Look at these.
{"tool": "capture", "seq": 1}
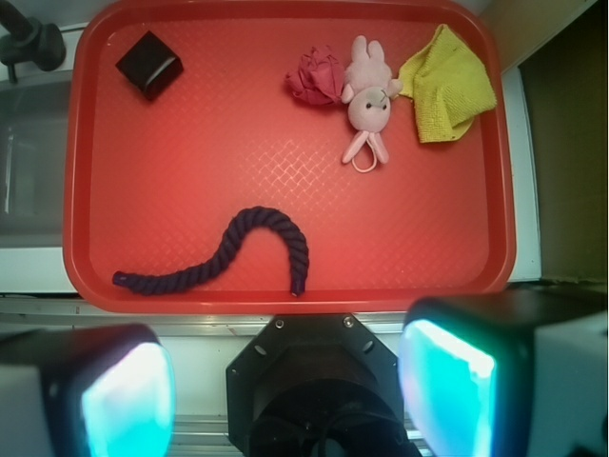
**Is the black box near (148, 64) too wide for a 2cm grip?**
yep

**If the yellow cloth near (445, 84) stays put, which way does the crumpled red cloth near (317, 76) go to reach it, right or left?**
right

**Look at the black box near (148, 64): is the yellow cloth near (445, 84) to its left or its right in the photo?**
right

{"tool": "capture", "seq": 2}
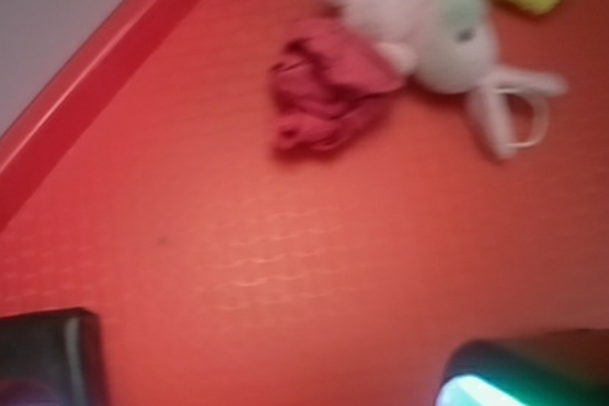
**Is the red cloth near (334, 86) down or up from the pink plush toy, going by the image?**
down

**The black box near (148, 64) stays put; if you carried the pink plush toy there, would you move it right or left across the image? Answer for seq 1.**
left

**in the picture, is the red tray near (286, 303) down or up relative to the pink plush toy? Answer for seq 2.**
down

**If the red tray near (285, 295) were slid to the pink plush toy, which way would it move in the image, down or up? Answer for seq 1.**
up

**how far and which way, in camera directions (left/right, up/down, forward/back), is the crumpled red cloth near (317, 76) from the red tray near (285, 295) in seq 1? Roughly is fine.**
right: 3cm, up: 18cm, back: 2cm

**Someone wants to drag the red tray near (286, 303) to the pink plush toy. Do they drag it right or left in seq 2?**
right

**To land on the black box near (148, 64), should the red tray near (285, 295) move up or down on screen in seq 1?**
up

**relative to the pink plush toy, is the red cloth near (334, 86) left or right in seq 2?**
left

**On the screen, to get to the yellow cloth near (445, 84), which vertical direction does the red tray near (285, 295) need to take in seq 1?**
up

